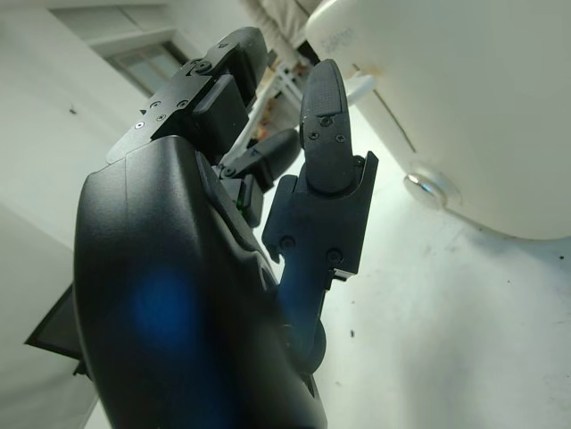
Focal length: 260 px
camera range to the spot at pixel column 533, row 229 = 104 mm
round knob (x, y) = column 426, row 187
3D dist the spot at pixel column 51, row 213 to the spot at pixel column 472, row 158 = 1742 mm
